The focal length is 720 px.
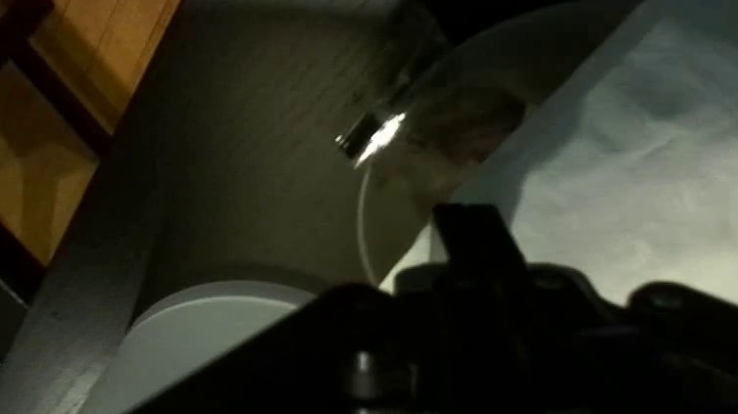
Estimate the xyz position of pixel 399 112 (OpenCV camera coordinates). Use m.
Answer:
(0.009, -0.029, 0.218)

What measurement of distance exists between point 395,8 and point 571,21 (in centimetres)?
8.1

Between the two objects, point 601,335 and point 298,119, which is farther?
point 298,119

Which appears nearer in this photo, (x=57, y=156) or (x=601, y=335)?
(x=601, y=335)

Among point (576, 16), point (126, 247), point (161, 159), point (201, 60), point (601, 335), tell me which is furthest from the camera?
point (126, 247)

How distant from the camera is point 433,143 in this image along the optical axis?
22.2cm

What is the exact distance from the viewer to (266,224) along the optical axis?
0.339 meters

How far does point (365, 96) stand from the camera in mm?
299

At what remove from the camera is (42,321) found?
386 millimetres

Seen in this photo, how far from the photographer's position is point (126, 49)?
43.18 inches

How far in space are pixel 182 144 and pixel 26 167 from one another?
3.417ft

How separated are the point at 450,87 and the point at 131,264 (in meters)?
0.211

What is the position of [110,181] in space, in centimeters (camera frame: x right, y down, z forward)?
(-12.1, -1.2, 33.2)

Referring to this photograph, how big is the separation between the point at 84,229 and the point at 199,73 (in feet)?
0.355

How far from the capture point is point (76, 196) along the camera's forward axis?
1244mm

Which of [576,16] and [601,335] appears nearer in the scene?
[601,335]

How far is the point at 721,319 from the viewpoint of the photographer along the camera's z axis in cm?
11.8

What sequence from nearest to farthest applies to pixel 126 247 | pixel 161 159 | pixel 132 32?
pixel 161 159 < pixel 126 247 < pixel 132 32

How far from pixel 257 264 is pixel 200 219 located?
3.6cm

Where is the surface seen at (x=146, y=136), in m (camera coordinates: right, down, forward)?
(-0.100, -0.032, 0.317)

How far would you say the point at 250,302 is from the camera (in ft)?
1.117

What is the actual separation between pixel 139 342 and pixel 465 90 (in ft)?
0.685

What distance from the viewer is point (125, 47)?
1.095 m
